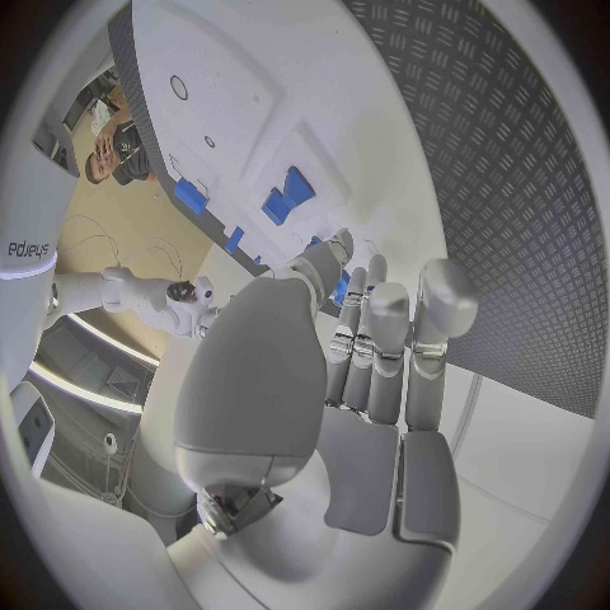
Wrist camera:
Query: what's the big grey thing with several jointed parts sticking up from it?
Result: it's a robotic hand with its fingers pointing up.
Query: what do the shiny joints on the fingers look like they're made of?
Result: polished metal
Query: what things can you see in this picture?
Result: there's a grey robot hand, a white robot arm, some blue pieces on a white surface, a dark patterned panel and a person in the background.
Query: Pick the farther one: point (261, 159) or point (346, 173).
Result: point (261, 159)
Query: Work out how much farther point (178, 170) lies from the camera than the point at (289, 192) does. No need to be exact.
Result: about 7 cm
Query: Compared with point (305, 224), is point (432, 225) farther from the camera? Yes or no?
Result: no
